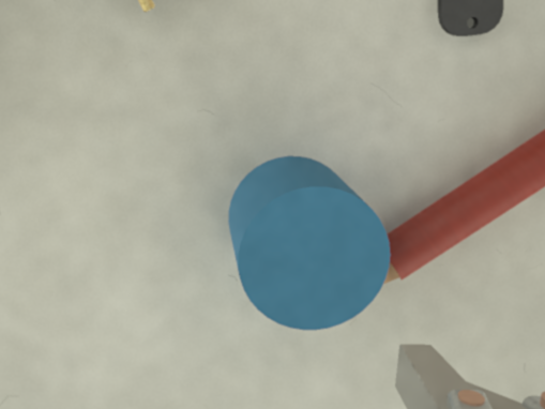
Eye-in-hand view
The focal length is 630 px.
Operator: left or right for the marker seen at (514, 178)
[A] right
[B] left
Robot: A
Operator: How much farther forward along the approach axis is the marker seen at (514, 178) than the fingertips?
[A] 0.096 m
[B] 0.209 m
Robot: A
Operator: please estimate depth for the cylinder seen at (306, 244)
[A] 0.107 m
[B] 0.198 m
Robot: B
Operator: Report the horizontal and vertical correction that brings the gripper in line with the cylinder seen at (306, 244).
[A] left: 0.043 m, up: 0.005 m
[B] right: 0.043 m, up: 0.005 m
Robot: B
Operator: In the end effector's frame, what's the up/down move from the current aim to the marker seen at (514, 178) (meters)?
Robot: up: 0.019 m
